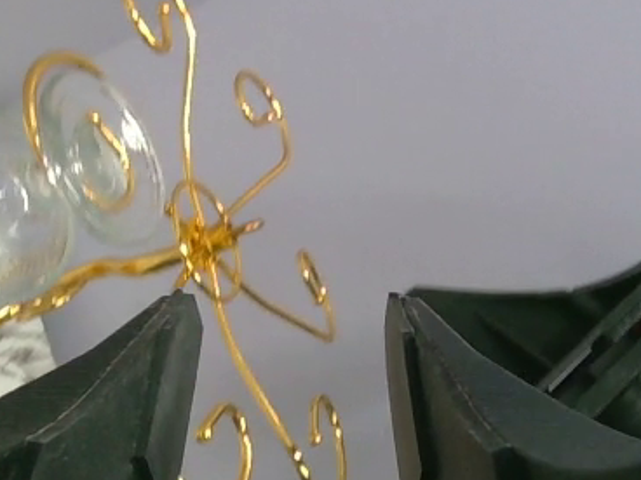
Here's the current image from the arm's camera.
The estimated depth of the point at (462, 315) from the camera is 33.5 cm.
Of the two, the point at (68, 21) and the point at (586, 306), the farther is the point at (68, 21).
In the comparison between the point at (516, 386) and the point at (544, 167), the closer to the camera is the point at (516, 386).
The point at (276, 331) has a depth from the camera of 62.4 cm.
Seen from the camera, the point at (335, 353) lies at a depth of 60.7 cm.
